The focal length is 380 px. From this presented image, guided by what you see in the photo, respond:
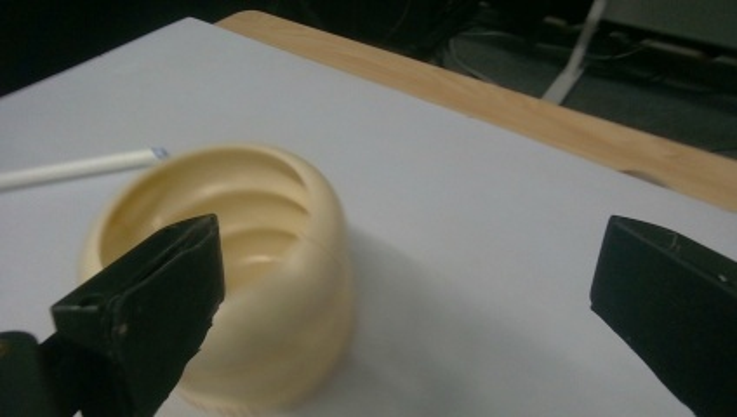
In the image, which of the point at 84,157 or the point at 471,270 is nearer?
the point at 471,270

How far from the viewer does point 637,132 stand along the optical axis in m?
0.36

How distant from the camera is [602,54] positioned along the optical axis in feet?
5.39

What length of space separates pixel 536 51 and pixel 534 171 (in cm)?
169.9

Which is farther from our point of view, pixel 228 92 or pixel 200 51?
pixel 200 51

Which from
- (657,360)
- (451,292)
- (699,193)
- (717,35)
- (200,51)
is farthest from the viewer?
(717,35)

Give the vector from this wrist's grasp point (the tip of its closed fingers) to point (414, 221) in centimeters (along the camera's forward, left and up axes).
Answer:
(15.4, -2.4, -0.3)

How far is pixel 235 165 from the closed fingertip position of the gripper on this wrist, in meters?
0.10

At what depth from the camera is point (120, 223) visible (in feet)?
0.48

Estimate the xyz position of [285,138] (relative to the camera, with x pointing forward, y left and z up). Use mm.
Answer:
(328, 71, 61)

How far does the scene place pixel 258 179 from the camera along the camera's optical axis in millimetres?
184

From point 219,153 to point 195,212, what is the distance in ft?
0.12

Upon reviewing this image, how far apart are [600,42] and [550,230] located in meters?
1.84

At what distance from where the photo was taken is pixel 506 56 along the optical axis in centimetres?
169.2

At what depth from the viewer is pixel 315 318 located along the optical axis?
0.477ft

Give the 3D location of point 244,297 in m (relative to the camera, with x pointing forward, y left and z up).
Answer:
(0.122, 0.040, -0.029)

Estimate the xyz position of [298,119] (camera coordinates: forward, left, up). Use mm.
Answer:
(346, 64, 82)

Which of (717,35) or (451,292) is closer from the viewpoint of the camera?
(451,292)

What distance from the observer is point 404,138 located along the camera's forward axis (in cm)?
32.7

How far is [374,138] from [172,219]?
19.0 centimetres

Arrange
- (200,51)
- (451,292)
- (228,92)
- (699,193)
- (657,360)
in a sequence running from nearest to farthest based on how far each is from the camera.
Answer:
(657,360)
(451,292)
(699,193)
(228,92)
(200,51)

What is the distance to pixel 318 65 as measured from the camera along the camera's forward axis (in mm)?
410

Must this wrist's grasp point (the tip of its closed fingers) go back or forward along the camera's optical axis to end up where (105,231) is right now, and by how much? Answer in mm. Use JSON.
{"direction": "forward", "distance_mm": 27}

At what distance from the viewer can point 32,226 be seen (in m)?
0.27

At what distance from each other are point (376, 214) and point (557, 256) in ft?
0.41

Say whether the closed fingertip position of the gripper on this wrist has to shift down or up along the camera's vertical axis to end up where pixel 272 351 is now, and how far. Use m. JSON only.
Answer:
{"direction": "down", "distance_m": 0.047}

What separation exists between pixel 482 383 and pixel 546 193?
154 mm
